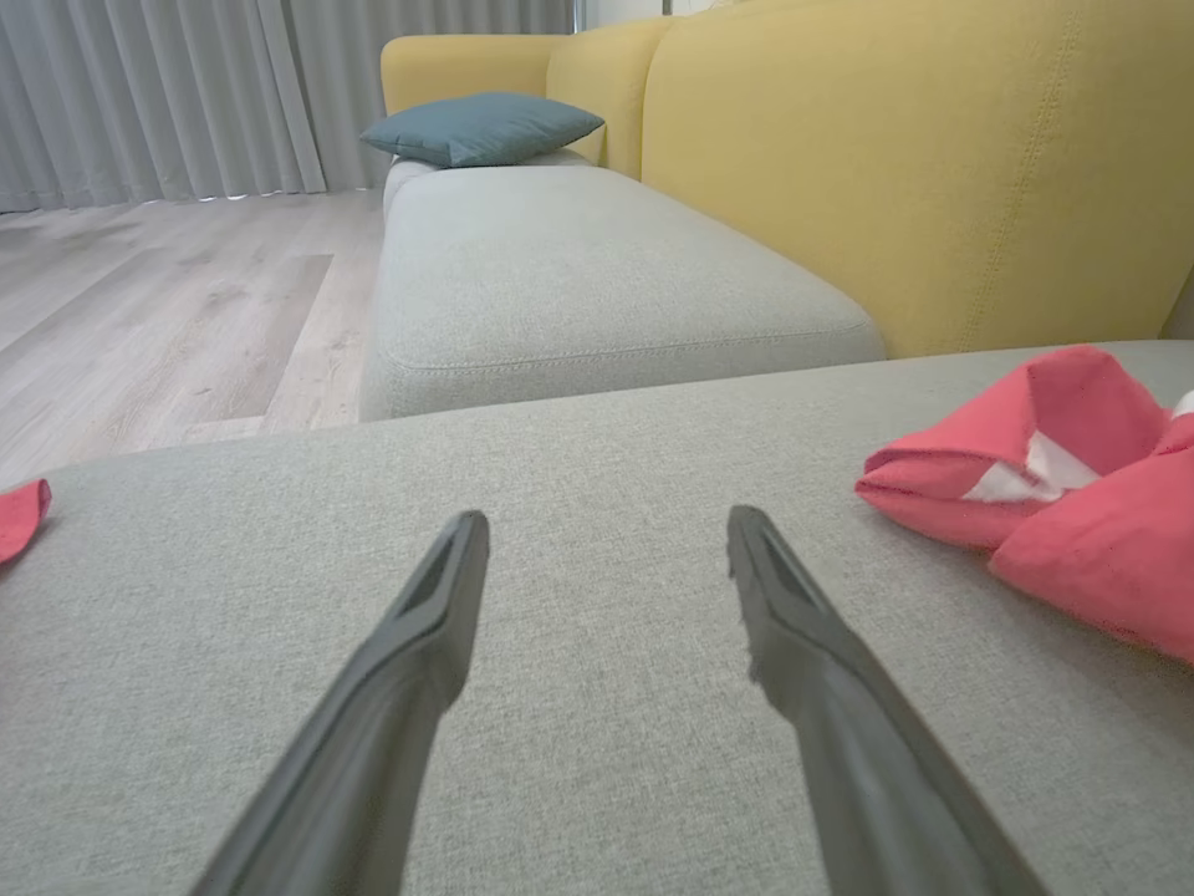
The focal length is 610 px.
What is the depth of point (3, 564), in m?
0.279
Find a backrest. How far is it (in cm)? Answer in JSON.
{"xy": [971, 151], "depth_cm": 57.7}
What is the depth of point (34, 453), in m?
1.045
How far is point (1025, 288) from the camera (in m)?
0.599
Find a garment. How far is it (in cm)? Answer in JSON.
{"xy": [1193, 524], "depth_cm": 18.1}
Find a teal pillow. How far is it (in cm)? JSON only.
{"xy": [485, 128], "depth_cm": 148.2}
